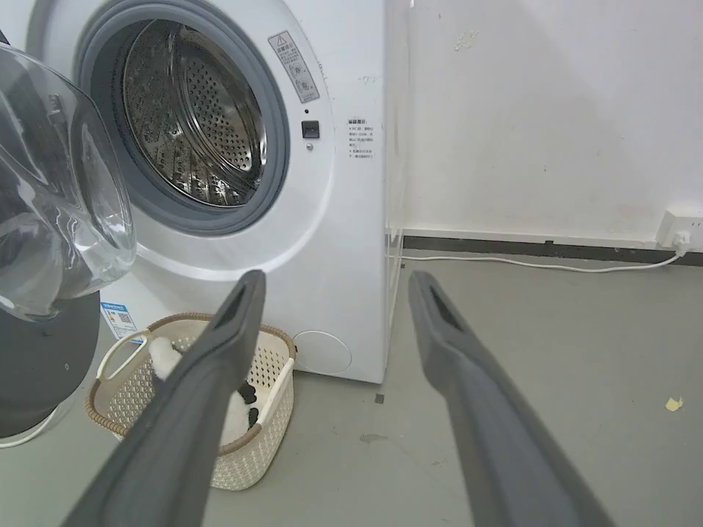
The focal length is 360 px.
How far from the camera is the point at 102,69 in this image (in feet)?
1.59

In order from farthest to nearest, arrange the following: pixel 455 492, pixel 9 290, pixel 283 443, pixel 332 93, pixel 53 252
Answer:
pixel 283 443 → pixel 455 492 → pixel 332 93 → pixel 53 252 → pixel 9 290

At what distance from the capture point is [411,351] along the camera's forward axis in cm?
76.9

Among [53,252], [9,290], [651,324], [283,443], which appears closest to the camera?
[9,290]

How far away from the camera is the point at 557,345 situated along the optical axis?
76.7cm

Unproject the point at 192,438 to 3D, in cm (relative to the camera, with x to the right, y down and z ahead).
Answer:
(-2.8, 3.1, 6.2)

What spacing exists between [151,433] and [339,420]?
63.0 cm

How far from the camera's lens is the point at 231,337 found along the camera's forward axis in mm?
83

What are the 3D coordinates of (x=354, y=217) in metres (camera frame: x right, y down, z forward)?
(0.004, -0.063, 0.482)

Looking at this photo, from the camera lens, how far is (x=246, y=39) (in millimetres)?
409

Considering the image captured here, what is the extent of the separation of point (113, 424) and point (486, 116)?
953mm

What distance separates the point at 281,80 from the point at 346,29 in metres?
0.10

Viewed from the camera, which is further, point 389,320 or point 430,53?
point 430,53

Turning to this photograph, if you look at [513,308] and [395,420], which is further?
[513,308]

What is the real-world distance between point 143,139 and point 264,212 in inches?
11.52

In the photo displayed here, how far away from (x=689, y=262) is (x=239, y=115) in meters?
1.20

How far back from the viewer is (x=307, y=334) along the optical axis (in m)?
0.63

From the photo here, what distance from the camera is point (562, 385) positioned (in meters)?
0.69

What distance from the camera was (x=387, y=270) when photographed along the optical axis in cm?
54.5

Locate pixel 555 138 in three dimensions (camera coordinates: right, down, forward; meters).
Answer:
(0.481, -0.296, 0.870)

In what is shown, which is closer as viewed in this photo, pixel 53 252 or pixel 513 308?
pixel 53 252

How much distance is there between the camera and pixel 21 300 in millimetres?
286

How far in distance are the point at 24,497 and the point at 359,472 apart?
542 millimetres
